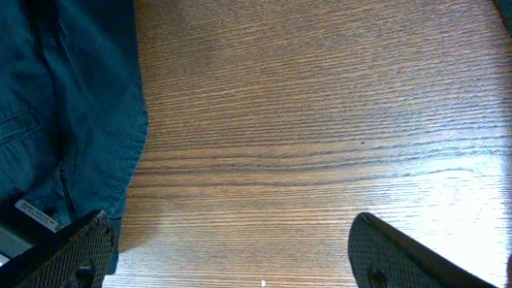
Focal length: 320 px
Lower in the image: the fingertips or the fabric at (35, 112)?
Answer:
The fingertips
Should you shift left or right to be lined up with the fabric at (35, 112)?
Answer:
Left
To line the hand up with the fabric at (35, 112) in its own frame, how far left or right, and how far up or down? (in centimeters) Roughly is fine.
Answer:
Left 15 centimeters / down 3 centimeters
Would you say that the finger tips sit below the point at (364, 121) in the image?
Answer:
Yes
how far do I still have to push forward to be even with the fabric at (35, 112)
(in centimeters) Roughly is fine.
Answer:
Around 15 centimeters
